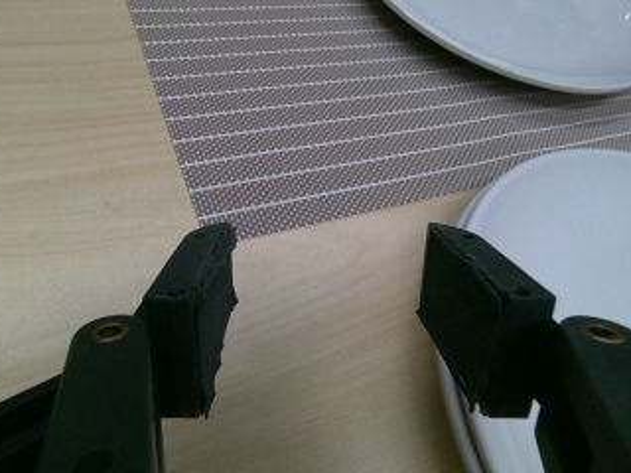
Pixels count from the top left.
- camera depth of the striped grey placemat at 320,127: 19 cm
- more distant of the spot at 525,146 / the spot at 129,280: the spot at 525,146
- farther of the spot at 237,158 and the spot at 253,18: the spot at 253,18
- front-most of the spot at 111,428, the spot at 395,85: the spot at 111,428
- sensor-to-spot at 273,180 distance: 17 cm
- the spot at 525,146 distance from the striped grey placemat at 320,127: 11 cm
